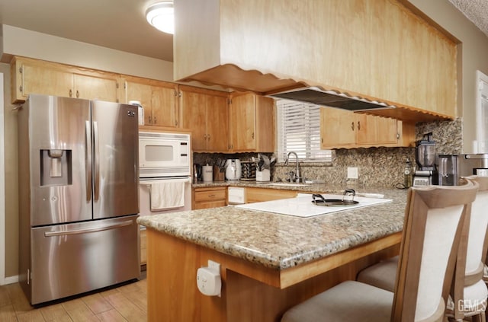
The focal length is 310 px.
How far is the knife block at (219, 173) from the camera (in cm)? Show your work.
Opposite edges: (217, 165), (217, 181)
Real size ≈ 24.2 cm
Apparent size = 181 - 165 = 16 px
Distance from the camera = focal length × real size / apparent size = 310 × 24.2 / 16 = 468.9 cm
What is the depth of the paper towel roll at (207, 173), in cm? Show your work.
Opposite edges: (207, 164), (206, 182)
Real size ≈ 26.0 cm
Apparent size = √((207 - 206)² + (182 - 164)²) = 18 px
Distance from the camera = focal length × real size / apparent size = 310 × 26.0 / 18 = 447.8 cm
